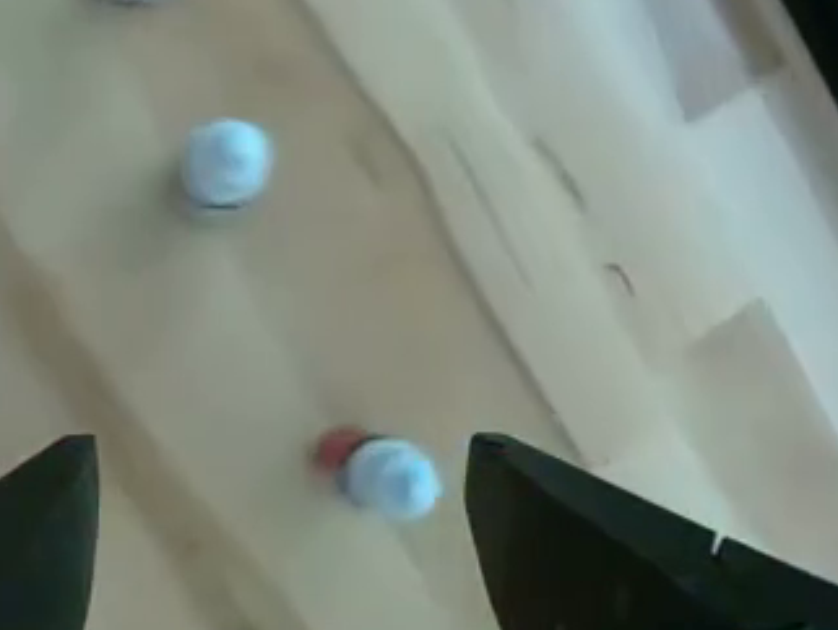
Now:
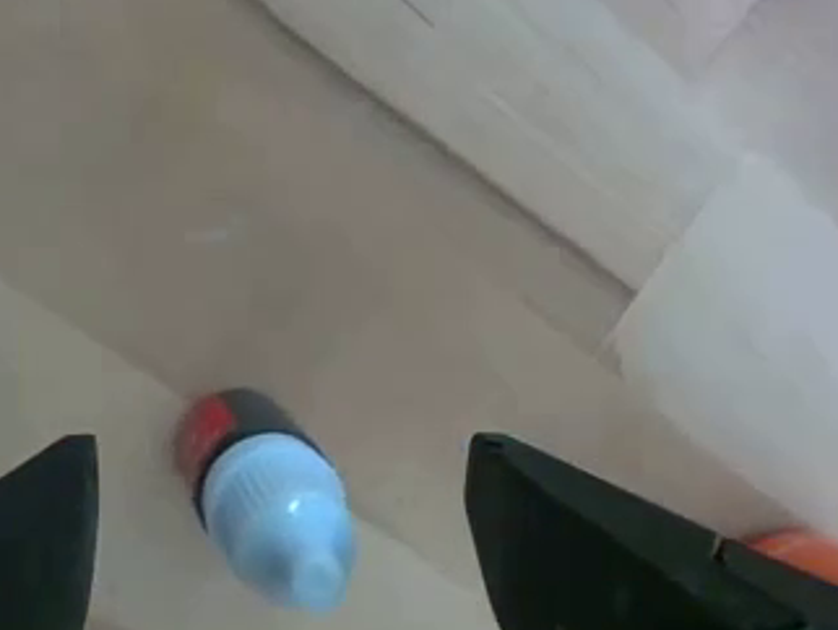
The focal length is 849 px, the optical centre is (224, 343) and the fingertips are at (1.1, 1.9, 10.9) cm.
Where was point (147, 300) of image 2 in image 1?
[332, 361]
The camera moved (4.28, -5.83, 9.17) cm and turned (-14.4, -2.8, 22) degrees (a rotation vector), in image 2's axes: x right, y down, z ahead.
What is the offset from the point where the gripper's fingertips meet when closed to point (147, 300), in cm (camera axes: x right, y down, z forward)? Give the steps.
In image 1: (332, 361)
Lens distortion: small
With the camera's turn undone = (332, 361) rotated by (14.4, 2.8, -22) degrees = (335, 96)
Shift in y = 96 − 300 = -204 px
Pixels from centre = 96 − 343 = -247 px
Depth = (focal length × move down − pixels from centre × move ahead) / shift = (849 × (-5.83) − (-247) × 9.17) / (-204) = (-4949.67 − (-2264.99)) / (-204) = -2684.68 / (-204) = 13.2 cm
Right of the camera = (x − centre x) × depth / focal length = (147 − 224) × 13.2 / 849 = -1.2 cm
Down from the camera = (y − centre y) × depth / focal length = (300 − 343) × 13.2 / 849 = -0.7 cm
Offset = (right, down, depth) − fingertips = (-1.2, -0.7, 13.2) − (1.1, 1.9, 10.9) = (-2.3, -2.6, 2.3) cm
Between the fingers? no
